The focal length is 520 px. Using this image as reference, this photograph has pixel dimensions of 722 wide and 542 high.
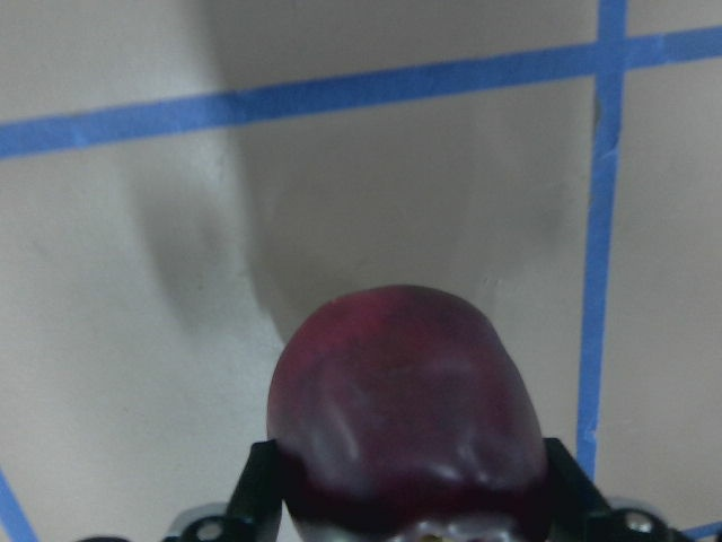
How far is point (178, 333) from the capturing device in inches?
7.16

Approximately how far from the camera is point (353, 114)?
16.3cm

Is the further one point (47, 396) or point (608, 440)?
point (608, 440)

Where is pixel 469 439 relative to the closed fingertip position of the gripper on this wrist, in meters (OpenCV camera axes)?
(0.012, -0.018, -0.038)

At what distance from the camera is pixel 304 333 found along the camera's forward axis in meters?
0.150

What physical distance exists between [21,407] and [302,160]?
13.1 cm

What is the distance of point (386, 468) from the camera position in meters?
0.121

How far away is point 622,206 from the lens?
0.191 metres

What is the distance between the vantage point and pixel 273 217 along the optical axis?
172 mm

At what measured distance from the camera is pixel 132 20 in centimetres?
14.4

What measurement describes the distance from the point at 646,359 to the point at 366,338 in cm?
14.7

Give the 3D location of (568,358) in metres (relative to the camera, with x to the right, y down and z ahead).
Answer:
(0.083, 0.035, 0.214)

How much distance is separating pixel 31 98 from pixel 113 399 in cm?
10.3

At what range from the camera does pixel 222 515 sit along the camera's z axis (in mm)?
109

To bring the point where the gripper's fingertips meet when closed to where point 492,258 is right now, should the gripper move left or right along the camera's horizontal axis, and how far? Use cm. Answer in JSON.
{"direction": "right", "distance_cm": 3.4}

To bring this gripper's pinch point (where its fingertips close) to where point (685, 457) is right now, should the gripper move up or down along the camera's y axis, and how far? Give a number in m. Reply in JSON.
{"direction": "down", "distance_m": 0.030}

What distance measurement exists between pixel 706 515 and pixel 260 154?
0.929 feet

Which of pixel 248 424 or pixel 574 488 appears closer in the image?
pixel 574 488

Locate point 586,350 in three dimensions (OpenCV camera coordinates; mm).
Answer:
(91, 32, 214)

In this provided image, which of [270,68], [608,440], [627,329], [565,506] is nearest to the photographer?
[565,506]

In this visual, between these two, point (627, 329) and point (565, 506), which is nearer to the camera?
point (565, 506)

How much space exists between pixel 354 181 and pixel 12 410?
5.66 inches

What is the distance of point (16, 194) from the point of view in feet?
0.512

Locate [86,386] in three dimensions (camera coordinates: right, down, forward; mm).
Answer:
(-98, 40, 184)

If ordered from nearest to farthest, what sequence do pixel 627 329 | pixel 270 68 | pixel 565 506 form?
pixel 565 506 → pixel 270 68 → pixel 627 329

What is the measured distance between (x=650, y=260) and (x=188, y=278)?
17.2cm

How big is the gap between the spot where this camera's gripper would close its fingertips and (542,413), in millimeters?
90
